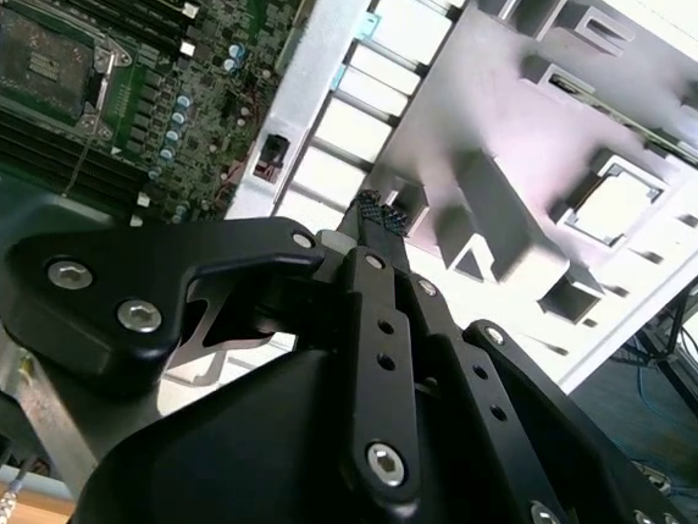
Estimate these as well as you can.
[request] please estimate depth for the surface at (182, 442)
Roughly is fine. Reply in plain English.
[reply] Depth: 6 centimeters.
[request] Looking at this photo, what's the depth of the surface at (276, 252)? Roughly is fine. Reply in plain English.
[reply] I'd say 10 centimeters.
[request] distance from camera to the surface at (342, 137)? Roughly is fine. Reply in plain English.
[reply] Estimated at 36 centimeters.
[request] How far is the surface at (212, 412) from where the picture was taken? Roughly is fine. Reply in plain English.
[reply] Somewhere near 7 centimeters.
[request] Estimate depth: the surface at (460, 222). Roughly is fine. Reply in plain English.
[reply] About 38 centimeters from the camera.
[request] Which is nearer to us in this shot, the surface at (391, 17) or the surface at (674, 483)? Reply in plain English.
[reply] the surface at (391, 17)
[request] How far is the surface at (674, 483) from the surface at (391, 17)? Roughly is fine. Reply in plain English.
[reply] 232 centimeters
